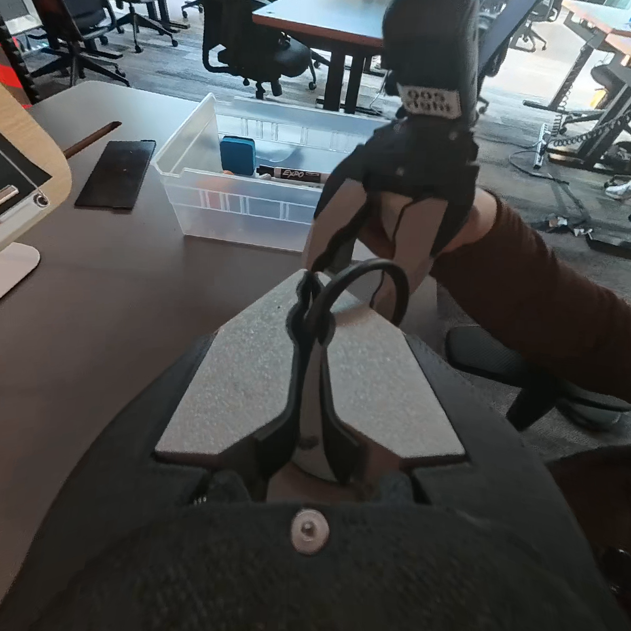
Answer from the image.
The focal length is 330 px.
<question>Range to the surface at (541,434)?
A: 24.6 inches
B: 44.9 inches</question>
<answer>B: 44.9 inches</answer>
<question>Depth to the surface at (264,319), please.
A: 7.0 inches
B: 4.0 inches</question>
<answer>B: 4.0 inches</answer>
<question>the surface at (278,89) vs the surface at (152,329), which is further away
A: the surface at (152,329)
B: the surface at (278,89)</question>
<answer>B: the surface at (278,89)</answer>
